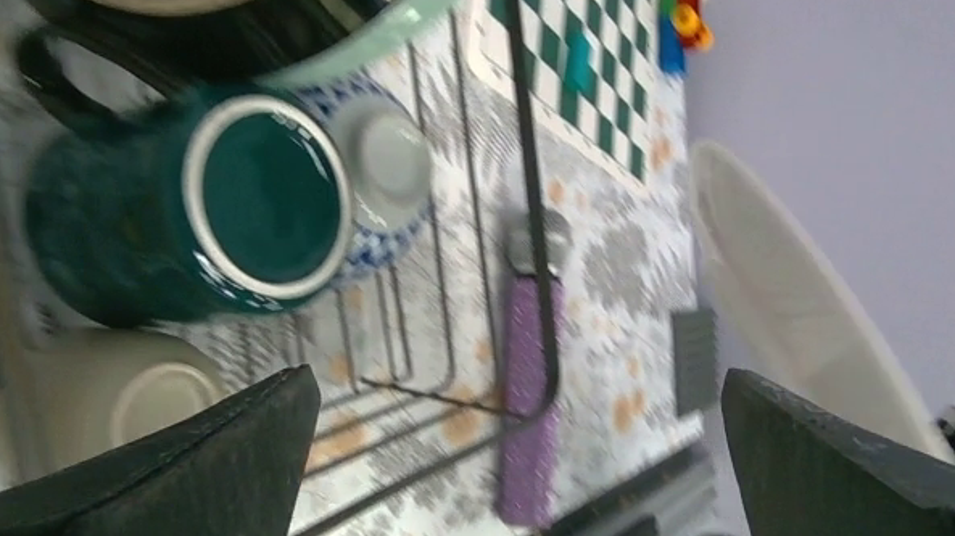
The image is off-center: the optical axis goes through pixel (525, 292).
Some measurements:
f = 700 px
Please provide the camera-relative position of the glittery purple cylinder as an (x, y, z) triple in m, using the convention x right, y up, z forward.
0.003, -0.114, 0.511

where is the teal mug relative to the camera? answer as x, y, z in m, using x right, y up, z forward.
-0.103, 0.028, 0.211

